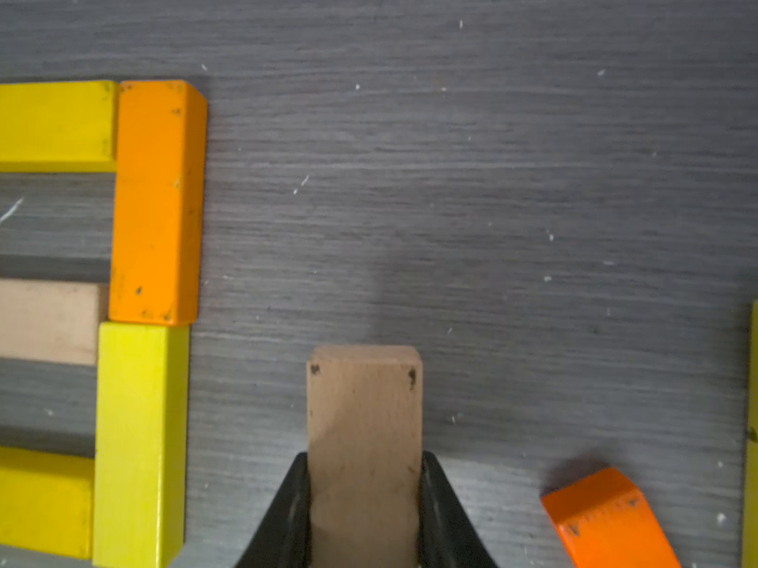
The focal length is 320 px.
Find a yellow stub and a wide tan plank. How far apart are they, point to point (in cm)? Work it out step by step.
Yellow stub: at (7, 495), depth ≈ 12.8 cm
Wide tan plank: at (35, 320), depth ≈ 12.8 cm
Gap across the image ≈ 6.8 cm
Depth gap = 12.8 - 12.8 = 0.0 cm
Straight-line distance = sqrt(gap across the image^2 + depth gap^2) = sqrt(6.8^2 + 0.0^2) = 6.8 cm
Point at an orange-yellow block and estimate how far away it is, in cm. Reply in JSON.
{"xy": [161, 107], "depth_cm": 12.1}
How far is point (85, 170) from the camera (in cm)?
13.5
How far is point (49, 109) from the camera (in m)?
0.126
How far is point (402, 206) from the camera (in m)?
0.123
